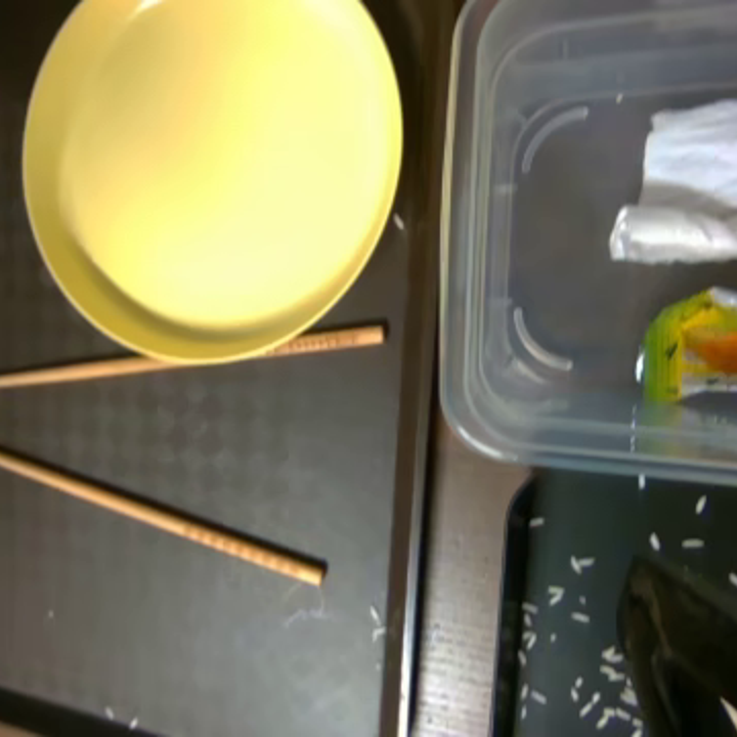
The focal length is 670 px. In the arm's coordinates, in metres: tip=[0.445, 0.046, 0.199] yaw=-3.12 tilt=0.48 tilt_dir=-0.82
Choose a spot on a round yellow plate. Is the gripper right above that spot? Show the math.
Round yellow plate: at (213, 123)
Going straight down, the gripper lands at: (439, 413)
Gap right in the image ≈ -0.105 m
Gap up in the image ≈ 0.129 m
Image right, in the arm's axes = (cos(yaw), sin(yaw)) = (cos(-3.12), sin(-3.12)) = (-1.000, -0.022)
Image up, in the arm's axes = (-sin(yaw), cos(yaw)) = (0.022, -1.000)
Move = gap right · image right + gap up · image up = -0.105 · (-1.000, -0.022) + 0.129 · (0.022, -1.000) = (0.108, -0.127) m
Target = tip + move = (0.445, 0.046) + (0.108, -0.127) = (0.553, -0.081) m
Distance to move = √(0.108² + (-0.127)²) = 0.167 m
Lined up (within 0.02 m)? 0.167 ≥ 0.02, so no
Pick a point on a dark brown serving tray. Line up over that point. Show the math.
Dark brown serving tray: at (132, 627)
Going straight down, the gripper lands at: (439, 413)
Gap right in the image ≈ -0.159 m
Gap up in the image ≈ -0.126 m
Image right, in the arm's axes = (cos(yaw), sin(yaw)) = (cos(-3.12), sin(-3.12)) = (-1.000, -0.022)
Image up, in the arm's axes = (-sin(yaw), cos(yaw)) = (0.022, -1.000)
Move = gap right · image right + gap up · image up = -0.159 · (-1.000, -0.022) + (-0.126) · (0.022, -1.000) = (0.156, 0.129) m
Target = tip + move = (0.445, 0.046) + (0.156, 0.129) = (0.601, 0.175) m
Distance to move = √(0.156² + 0.129²) = 0.202 m
Lined up already (within 0.02 m)? 0.202 ≥ 0.02, so no
